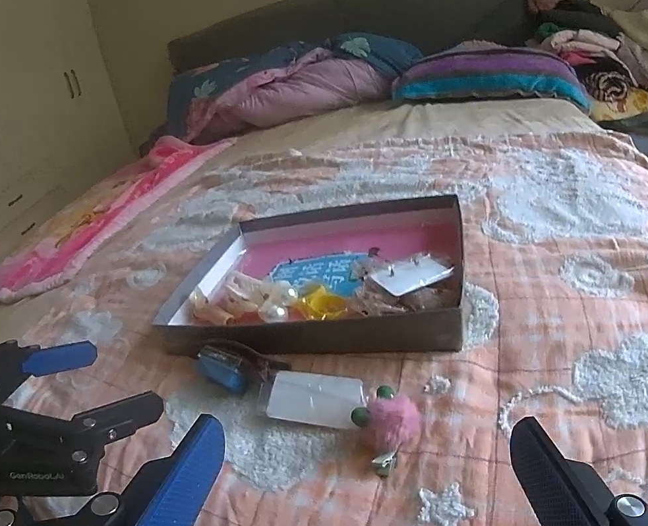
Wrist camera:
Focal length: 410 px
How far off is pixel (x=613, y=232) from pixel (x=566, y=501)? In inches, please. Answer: 16.7 in.
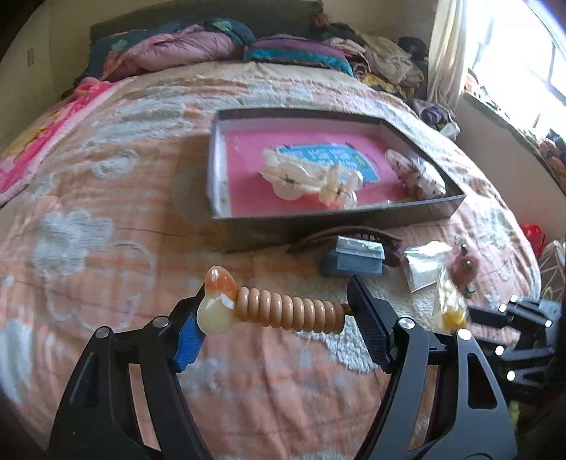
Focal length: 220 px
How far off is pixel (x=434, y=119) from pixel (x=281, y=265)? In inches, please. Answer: 63.5 in.
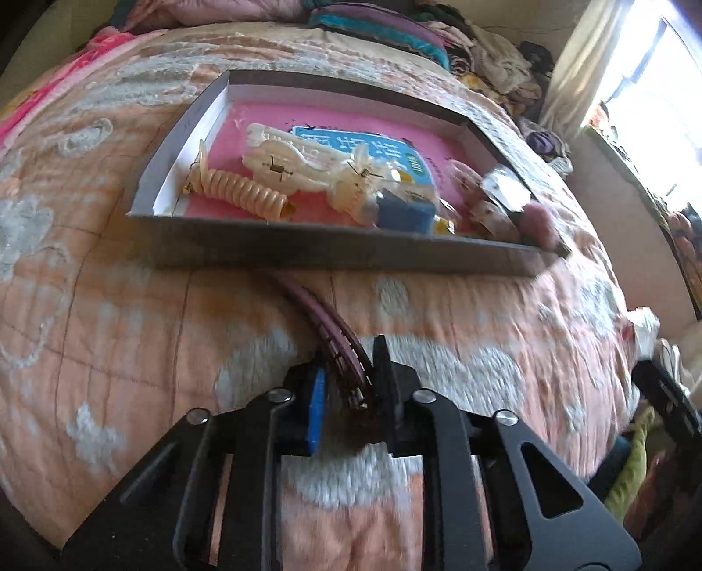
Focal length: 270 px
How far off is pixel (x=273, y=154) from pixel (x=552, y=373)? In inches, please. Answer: 10.0 in.
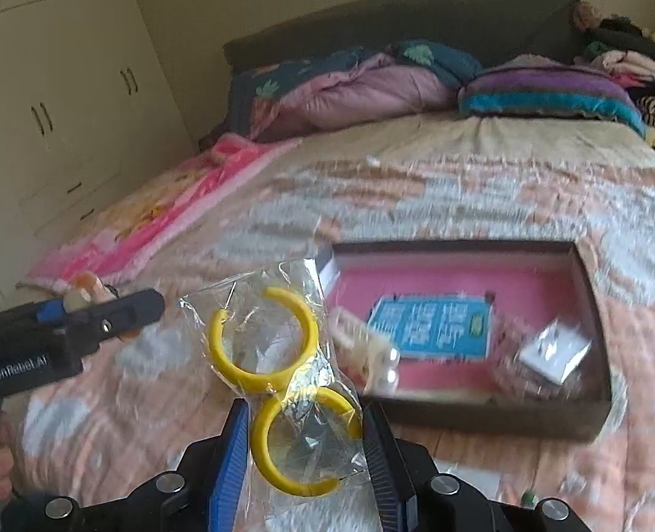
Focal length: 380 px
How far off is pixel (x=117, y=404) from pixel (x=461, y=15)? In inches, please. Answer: 85.3 in.
